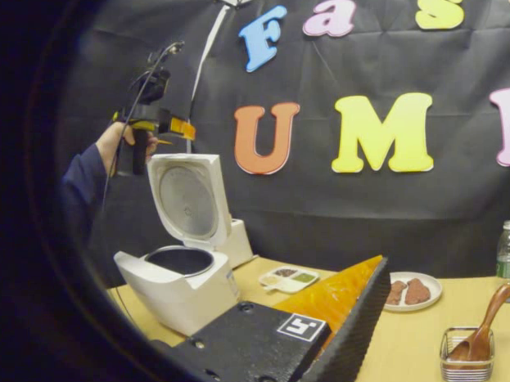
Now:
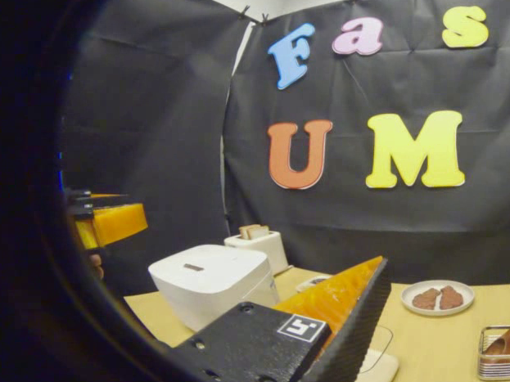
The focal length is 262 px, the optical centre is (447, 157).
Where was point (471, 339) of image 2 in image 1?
[437, 340]
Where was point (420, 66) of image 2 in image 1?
[391, 48]
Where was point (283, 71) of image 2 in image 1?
[253, 54]
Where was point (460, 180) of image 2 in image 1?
[428, 165]
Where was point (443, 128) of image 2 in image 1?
[412, 110]
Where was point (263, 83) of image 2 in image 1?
[232, 66]
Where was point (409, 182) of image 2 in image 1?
[376, 166]
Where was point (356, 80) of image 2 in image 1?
[325, 62]
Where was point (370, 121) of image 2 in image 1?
[337, 103]
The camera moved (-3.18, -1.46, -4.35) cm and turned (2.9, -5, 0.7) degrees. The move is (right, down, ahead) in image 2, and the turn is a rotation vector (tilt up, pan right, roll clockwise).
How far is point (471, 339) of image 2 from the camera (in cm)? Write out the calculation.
In image 1: (437, 340)
Lens distortion: too large to triangulate
Estimated depth: about 43.2 cm
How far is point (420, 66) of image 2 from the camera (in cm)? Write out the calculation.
In image 1: (391, 48)
Lens distortion: too large to triangulate
Estimated depth: about 100.7 cm
